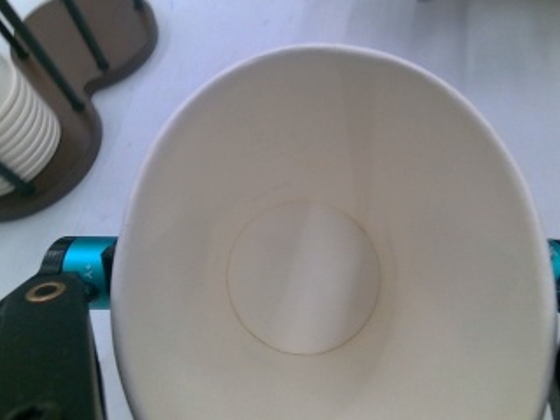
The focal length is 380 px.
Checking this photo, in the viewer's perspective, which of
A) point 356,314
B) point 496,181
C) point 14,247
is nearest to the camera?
point 496,181

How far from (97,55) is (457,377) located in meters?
0.270

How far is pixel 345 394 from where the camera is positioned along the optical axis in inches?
3.84

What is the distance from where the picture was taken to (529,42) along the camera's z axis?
0.272m

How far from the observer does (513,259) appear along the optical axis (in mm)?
77

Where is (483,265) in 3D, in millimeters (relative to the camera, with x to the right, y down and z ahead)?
(44, 12, 83)

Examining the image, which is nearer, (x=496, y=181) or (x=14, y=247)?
(x=496, y=181)

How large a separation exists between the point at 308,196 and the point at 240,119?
0.047 metres

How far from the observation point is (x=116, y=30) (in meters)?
0.275

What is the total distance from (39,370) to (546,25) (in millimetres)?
361

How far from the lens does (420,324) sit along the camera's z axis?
96 millimetres

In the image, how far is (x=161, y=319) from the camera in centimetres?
8.3

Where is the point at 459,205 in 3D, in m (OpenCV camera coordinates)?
(0.042, -0.001, 0.089)

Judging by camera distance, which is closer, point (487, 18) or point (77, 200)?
point (77, 200)

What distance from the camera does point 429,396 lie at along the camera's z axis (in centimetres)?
8.4

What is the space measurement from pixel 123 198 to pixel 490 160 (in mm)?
197

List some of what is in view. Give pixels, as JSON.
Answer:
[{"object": "cup", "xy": [314, 175]}]

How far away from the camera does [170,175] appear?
0.280ft
